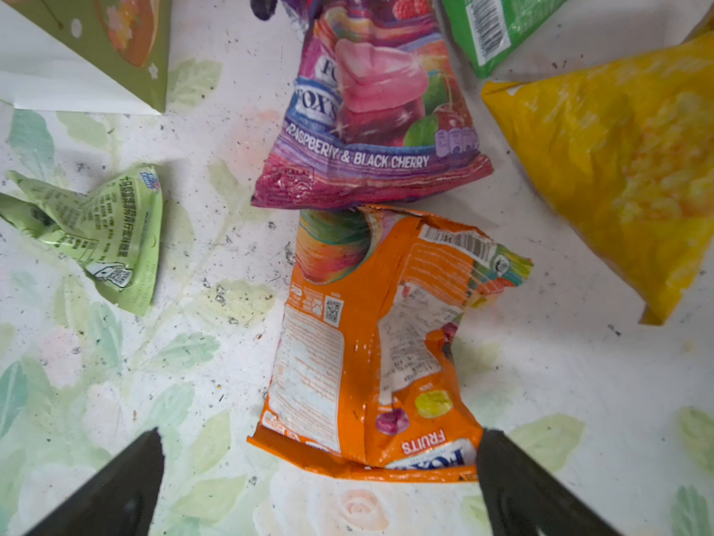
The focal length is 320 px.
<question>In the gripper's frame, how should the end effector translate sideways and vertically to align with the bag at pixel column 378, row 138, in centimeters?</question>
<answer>2.9 centimeters right, 6.9 centimeters up.</answer>
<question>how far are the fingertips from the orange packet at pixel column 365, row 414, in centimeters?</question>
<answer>About 6.0 centimeters.</answer>
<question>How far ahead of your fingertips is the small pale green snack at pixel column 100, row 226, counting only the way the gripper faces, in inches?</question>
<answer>About 4.3 inches.</answer>
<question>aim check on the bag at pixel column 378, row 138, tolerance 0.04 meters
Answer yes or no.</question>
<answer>No.</answer>
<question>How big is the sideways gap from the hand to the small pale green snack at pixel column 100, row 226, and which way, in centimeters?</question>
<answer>11.9 centimeters left.</answer>
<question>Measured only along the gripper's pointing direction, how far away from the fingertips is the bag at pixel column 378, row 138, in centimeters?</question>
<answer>About 9.4 centimeters.</answer>
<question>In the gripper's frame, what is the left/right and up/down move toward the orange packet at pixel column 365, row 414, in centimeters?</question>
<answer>2.3 centimeters right, 3.6 centimeters down.</answer>
